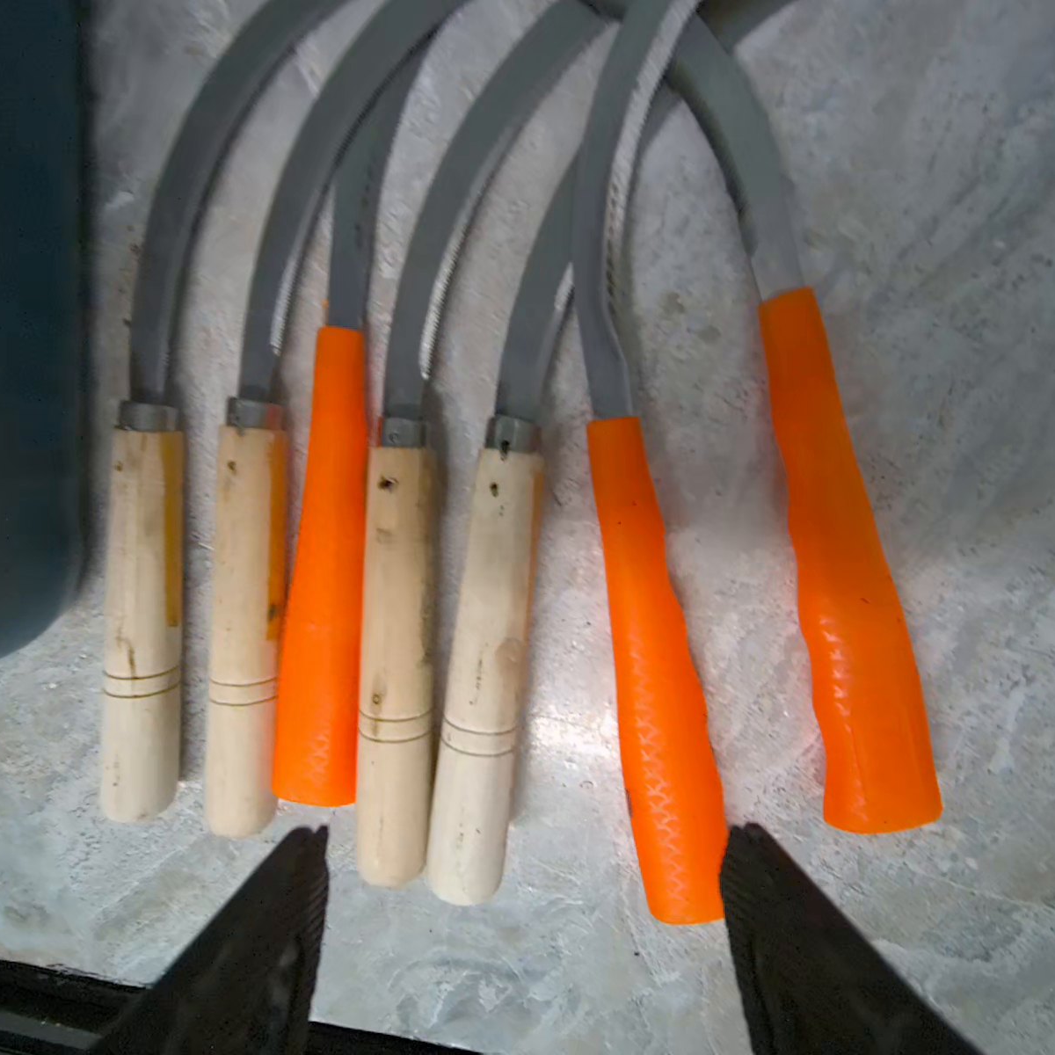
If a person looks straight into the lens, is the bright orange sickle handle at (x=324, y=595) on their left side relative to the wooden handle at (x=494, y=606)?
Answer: no
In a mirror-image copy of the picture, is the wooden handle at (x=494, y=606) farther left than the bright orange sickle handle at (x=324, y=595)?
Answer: yes
